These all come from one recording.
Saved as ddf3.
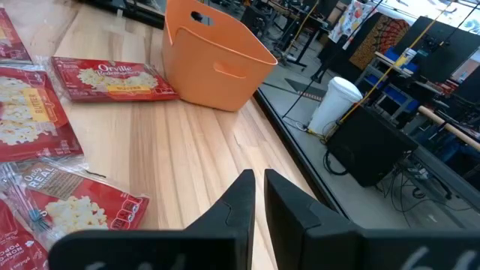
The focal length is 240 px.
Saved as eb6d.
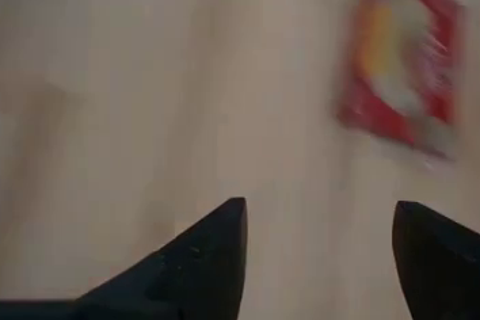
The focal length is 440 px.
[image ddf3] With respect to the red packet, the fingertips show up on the right side of the frame.
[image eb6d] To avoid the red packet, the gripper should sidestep left.
